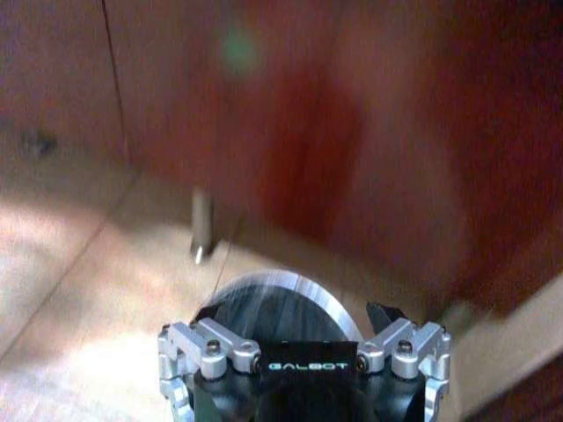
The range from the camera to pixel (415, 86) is 15 inches.
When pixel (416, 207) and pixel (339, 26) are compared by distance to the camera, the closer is pixel (339, 26).
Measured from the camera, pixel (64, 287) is 24 inches away.
